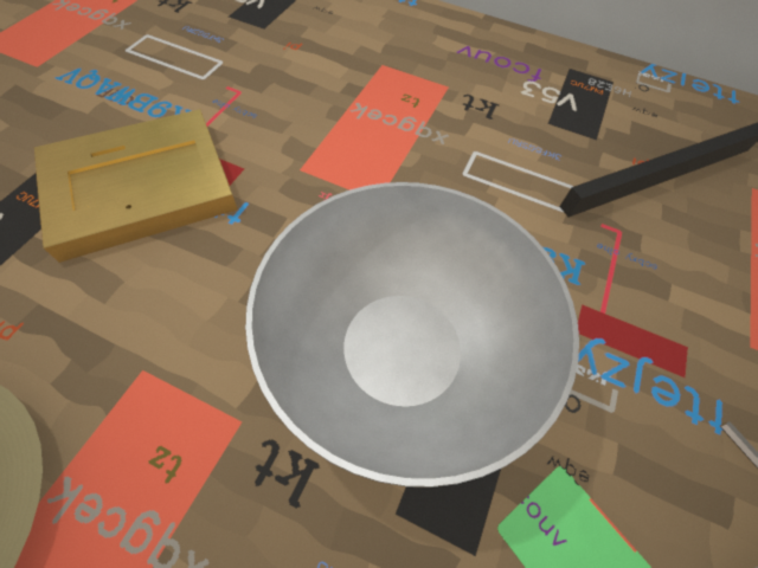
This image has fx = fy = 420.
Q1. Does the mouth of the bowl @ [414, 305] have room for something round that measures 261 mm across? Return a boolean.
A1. false

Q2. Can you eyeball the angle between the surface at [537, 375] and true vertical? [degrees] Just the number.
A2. 31

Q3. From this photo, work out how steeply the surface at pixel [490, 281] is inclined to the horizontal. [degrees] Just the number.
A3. 46

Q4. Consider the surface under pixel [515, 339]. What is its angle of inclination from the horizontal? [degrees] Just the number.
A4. 46

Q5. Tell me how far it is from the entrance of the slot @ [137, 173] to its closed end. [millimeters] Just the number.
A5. 3

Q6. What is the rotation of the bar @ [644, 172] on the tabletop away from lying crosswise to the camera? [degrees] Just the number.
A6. 24

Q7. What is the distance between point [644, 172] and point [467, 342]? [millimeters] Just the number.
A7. 212

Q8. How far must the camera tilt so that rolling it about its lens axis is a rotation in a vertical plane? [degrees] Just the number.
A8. 60

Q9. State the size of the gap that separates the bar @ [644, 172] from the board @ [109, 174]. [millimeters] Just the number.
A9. 258

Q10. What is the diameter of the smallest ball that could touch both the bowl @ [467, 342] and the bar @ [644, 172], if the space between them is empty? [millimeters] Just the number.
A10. 98

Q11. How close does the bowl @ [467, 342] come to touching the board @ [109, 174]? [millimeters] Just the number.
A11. 88

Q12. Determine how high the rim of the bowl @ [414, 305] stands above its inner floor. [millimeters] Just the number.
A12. 61

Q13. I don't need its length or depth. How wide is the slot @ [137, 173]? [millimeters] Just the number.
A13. 41

